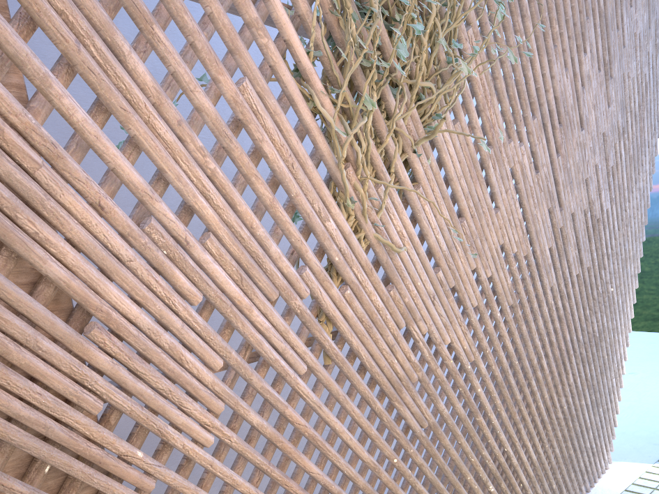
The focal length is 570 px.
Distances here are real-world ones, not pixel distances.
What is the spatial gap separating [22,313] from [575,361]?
134 inches

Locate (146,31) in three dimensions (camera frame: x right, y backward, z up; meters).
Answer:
(-0.33, -1.24, 0.35)

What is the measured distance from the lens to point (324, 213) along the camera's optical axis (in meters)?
1.62

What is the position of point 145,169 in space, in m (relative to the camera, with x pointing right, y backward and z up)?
(-0.82, -2.87, 0.31)

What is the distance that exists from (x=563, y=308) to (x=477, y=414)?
1313 mm

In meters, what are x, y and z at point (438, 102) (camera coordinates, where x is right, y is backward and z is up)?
(0.33, -2.07, 0.40)

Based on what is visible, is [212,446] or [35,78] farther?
[212,446]

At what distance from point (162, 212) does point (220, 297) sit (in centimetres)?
21

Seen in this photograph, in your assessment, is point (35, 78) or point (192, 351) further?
point (192, 351)

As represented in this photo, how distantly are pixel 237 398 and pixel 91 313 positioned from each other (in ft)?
1.30

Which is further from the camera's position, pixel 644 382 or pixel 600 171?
pixel 644 382

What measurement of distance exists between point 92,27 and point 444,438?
1700 millimetres

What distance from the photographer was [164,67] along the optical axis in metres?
2.99

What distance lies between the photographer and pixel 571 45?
10.1 feet

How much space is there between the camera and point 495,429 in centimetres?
263

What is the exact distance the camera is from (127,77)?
3.91 feet

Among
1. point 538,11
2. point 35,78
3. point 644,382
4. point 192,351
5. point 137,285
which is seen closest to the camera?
point 35,78

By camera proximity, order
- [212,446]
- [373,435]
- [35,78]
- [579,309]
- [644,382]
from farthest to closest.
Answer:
1. [644,382]
2. [579,309]
3. [212,446]
4. [373,435]
5. [35,78]

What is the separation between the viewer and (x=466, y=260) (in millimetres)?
2282

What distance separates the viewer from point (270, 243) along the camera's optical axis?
145 centimetres

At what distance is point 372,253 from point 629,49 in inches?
67.5

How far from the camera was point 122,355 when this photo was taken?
111 cm

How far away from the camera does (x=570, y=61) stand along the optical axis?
3.05 meters
